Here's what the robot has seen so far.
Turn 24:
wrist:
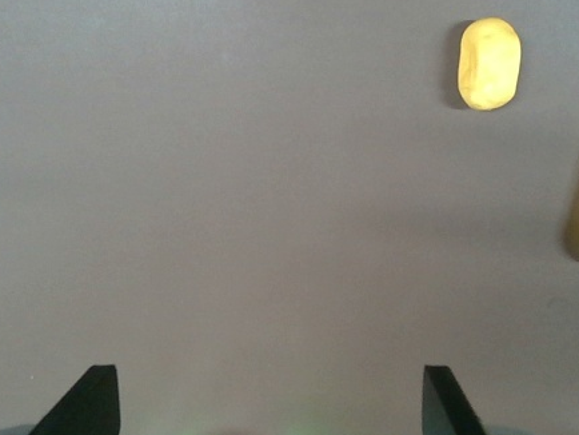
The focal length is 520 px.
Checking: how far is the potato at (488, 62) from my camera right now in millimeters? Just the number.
520
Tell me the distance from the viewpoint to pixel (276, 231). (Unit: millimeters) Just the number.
635
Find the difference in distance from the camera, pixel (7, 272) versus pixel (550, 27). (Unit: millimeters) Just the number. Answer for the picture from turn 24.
148
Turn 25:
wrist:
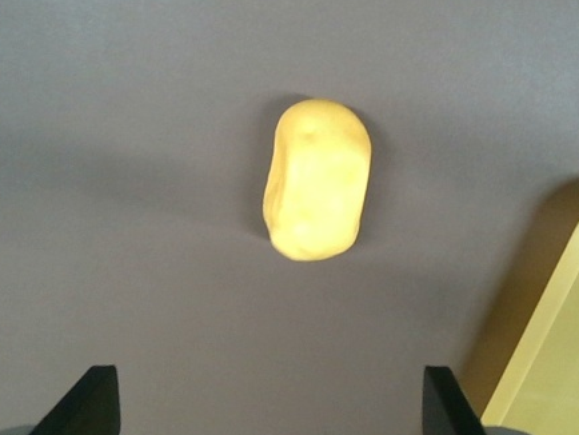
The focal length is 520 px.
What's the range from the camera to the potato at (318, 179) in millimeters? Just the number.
293
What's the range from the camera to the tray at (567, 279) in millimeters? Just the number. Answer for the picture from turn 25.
323
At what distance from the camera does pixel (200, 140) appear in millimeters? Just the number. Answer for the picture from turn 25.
327
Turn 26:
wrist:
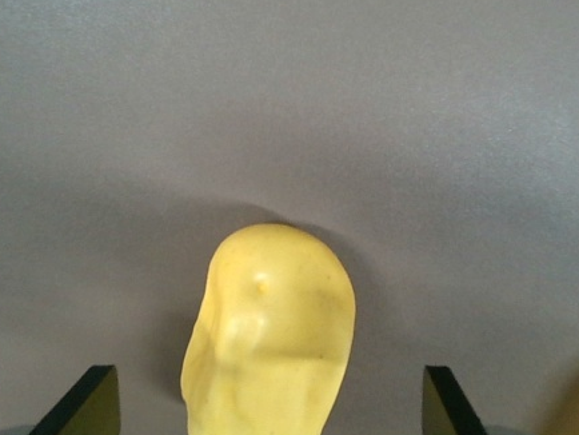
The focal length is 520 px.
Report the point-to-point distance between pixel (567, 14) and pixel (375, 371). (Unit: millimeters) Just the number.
165
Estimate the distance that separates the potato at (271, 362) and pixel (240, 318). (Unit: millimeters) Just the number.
19
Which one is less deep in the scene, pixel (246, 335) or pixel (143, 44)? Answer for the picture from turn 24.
pixel (143, 44)
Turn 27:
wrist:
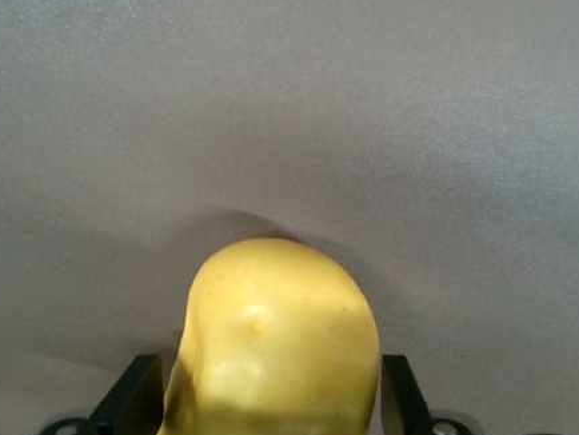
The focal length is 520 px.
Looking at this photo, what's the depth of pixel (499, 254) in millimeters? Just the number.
170
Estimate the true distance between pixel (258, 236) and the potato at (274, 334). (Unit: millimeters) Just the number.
43
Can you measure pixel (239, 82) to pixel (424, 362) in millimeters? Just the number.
114
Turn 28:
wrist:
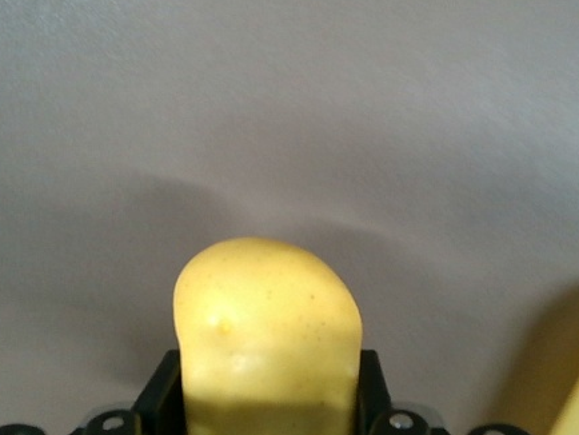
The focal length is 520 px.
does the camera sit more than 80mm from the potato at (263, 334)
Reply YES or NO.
YES
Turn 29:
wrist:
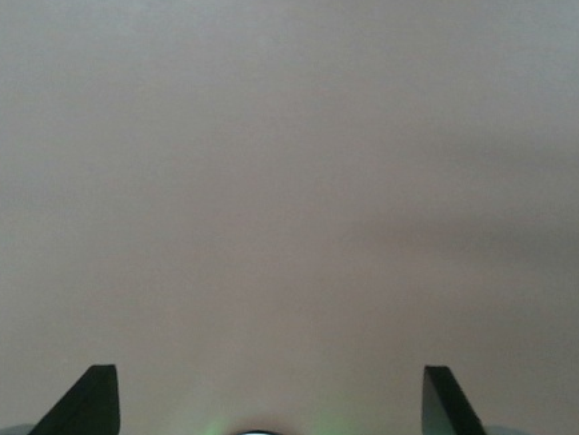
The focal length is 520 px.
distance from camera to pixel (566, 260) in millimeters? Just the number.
618
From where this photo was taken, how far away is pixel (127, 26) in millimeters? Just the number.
592
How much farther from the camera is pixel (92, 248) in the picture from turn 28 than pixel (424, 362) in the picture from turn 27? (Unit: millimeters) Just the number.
33
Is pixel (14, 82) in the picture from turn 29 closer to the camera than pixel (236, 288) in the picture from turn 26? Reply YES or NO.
NO
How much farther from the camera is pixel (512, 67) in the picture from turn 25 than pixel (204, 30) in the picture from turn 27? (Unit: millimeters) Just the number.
154
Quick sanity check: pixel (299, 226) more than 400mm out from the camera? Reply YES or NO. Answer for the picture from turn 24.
YES
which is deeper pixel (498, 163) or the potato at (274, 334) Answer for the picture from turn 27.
pixel (498, 163)
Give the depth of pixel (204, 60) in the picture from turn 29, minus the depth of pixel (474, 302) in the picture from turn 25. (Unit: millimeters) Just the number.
244
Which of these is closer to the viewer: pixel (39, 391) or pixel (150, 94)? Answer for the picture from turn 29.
pixel (150, 94)
